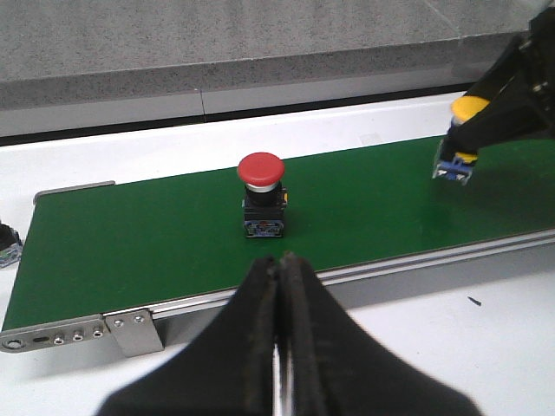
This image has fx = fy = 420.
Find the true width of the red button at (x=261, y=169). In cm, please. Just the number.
3.6
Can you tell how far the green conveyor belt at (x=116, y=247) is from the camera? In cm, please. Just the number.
37.6
